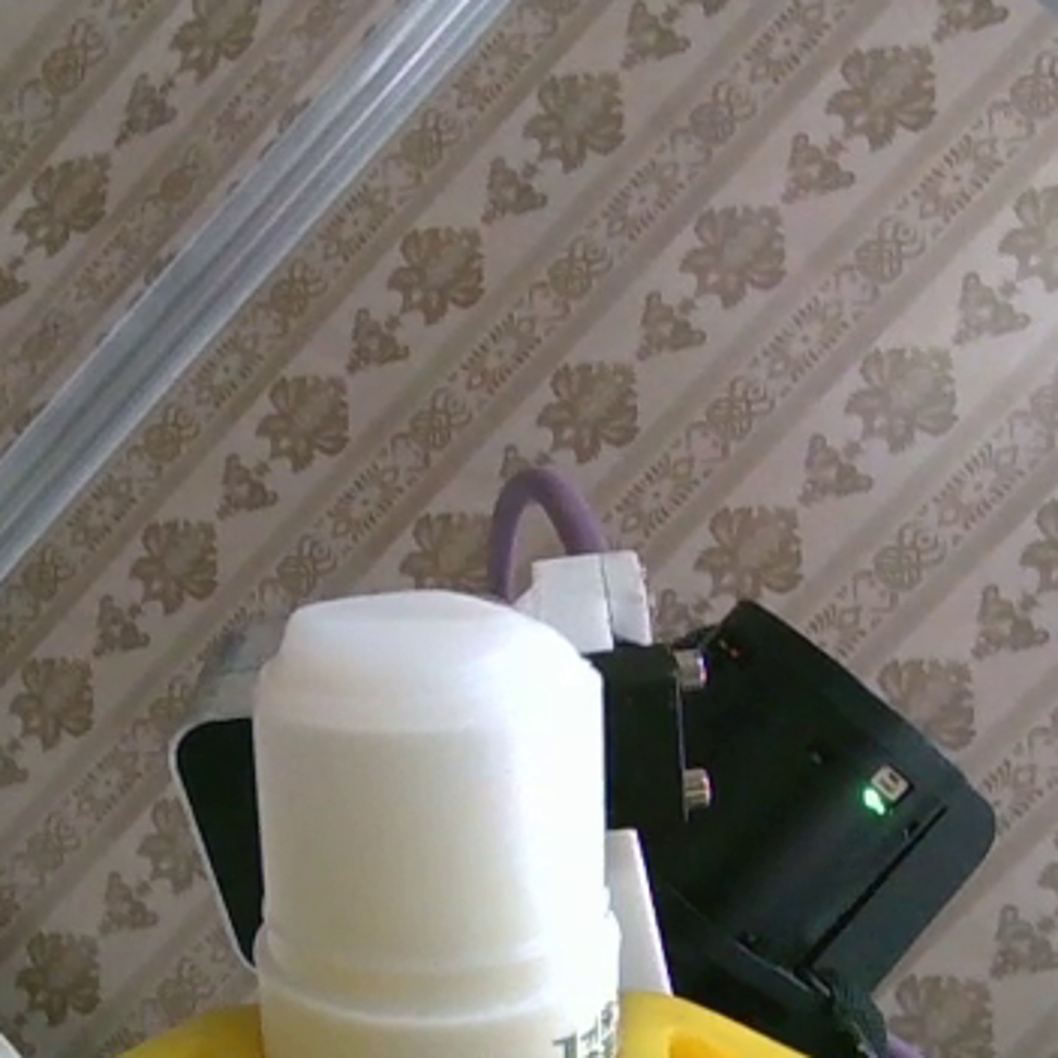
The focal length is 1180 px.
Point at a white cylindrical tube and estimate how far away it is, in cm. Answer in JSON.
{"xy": [440, 930], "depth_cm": 7.1}
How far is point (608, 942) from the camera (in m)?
0.079
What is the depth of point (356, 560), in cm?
80.2
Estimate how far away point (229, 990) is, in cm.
80.4
